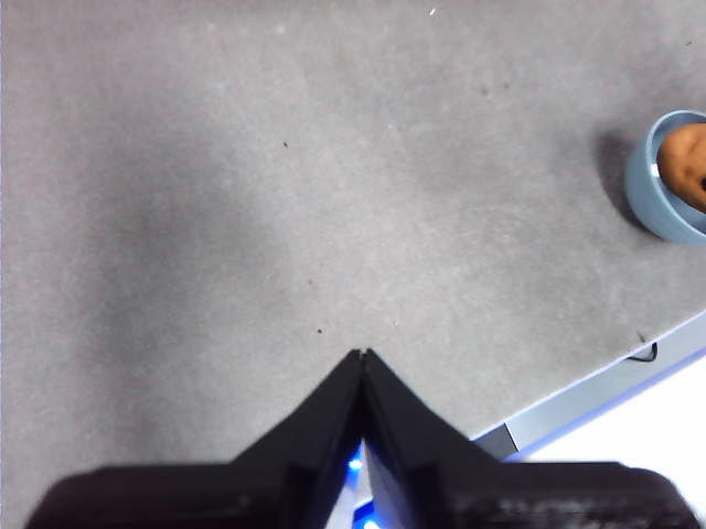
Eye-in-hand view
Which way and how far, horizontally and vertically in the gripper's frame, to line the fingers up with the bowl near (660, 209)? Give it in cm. 24.0 centimeters right, then 2.9 centimeters down
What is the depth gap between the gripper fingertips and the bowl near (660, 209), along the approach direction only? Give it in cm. 29.1 centimeters
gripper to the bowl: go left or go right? right
